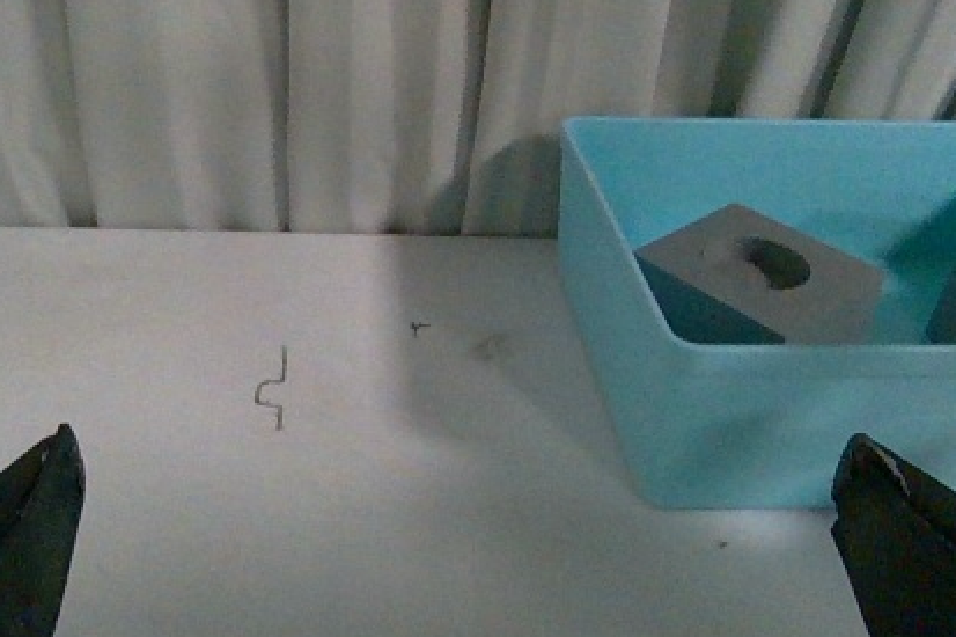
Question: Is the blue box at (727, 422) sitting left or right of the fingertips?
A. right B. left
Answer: A

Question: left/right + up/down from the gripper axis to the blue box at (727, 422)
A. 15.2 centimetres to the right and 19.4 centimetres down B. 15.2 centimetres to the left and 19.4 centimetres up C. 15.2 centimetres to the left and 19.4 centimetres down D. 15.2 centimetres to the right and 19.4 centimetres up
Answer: A

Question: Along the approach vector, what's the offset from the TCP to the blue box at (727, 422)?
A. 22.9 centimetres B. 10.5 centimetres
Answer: A

